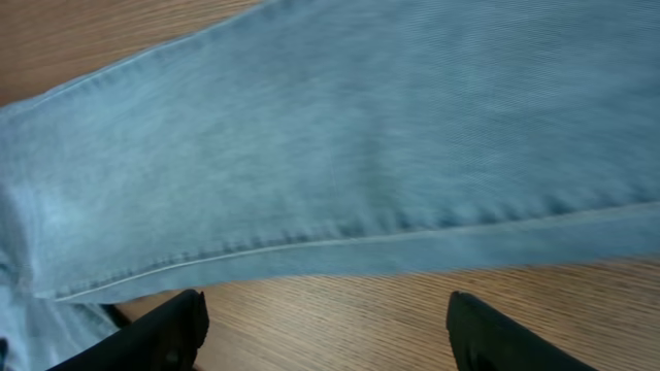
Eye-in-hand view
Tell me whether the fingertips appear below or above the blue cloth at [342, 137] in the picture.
below
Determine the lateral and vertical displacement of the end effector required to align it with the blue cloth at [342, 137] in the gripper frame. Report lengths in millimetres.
right: 8; up: 17
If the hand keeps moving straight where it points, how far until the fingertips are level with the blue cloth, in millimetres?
111
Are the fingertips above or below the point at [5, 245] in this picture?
below
